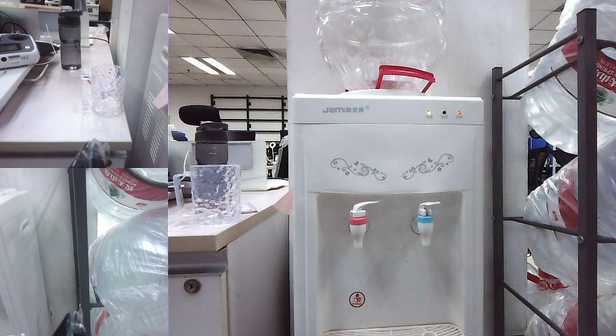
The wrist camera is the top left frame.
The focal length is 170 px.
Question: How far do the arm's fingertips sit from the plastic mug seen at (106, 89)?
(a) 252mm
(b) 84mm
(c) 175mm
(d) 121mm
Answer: a

